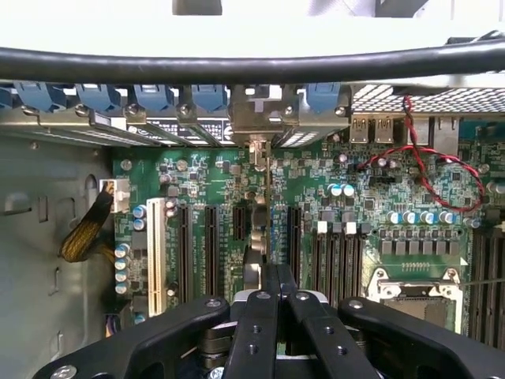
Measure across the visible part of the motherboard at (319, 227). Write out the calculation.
Actual size ≈ 27.9 cm
Opposite edges: (115, 227), (481, 227)
Size in pixels = 481 - 115 = 366 px
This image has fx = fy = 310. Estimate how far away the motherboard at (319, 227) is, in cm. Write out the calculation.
Distance from the camera = focal length * actual size / size in pixels = 310 * 27.9 / 366 = 23.6 cm
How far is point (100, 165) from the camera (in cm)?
23.0
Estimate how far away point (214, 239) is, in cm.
23.0
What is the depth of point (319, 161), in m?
0.235
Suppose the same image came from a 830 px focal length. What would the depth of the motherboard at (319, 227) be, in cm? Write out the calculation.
Distance from the camera = focal length * actual size / size in pixels = 830 * 27.9 / 366 = 63.3 cm
